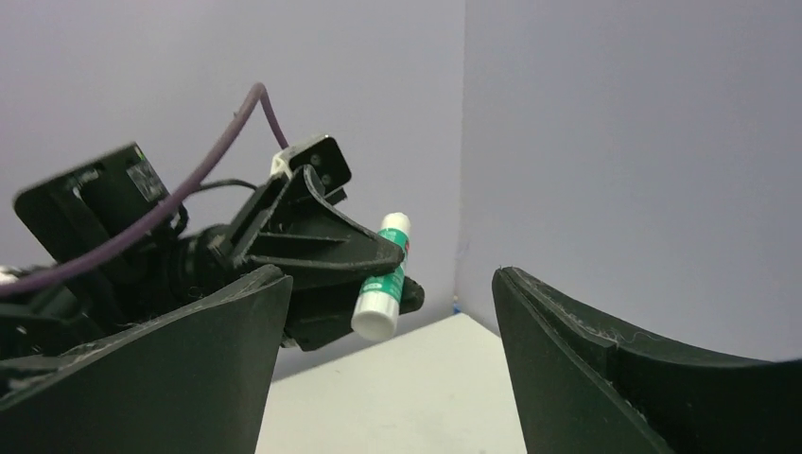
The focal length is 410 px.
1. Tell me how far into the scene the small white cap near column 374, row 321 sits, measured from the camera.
Around 17.5 cm.
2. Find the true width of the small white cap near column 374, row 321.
About 1.9 cm, judging by the image.
